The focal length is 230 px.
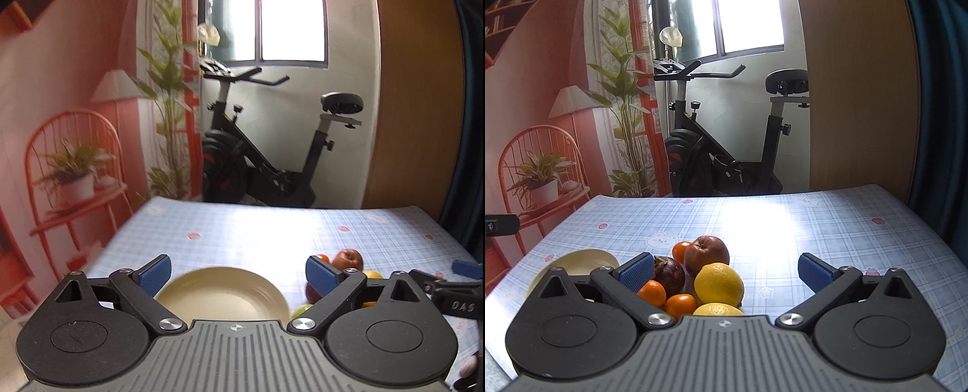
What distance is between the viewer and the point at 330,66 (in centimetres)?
102.2

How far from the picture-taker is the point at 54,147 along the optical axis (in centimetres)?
55.7

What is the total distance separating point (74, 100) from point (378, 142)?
1.023 m

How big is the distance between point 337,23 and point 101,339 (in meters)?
1.514

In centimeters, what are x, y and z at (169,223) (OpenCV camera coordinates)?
(-16.2, 4.9, 52.3)

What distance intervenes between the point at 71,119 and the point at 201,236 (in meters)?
0.626

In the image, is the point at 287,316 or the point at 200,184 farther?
the point at 200,184

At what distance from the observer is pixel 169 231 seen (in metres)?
0.499

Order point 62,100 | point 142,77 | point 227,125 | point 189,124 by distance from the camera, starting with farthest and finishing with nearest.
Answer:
point 227,125
point 189,124
point 142,77
point 62,100

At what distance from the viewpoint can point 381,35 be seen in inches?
16.89

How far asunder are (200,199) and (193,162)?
0.843ft

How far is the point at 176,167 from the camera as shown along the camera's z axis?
1.104 m

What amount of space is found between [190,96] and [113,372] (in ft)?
3.902

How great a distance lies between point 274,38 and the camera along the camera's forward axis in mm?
1260

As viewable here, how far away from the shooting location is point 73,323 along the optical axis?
5.0 cm

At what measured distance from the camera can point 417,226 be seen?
0.483 m

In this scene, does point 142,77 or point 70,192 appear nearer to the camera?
point 70,192

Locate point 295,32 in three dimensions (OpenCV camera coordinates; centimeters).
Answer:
(39.3, -117.4, 117.7)

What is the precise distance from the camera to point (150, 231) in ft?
1.615

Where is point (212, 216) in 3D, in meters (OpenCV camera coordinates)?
(-0.062, 0.031, 0.564)

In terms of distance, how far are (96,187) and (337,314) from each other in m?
0.903

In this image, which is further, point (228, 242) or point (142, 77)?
point (142, 77)

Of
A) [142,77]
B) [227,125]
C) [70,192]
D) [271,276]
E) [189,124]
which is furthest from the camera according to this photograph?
[227,125]
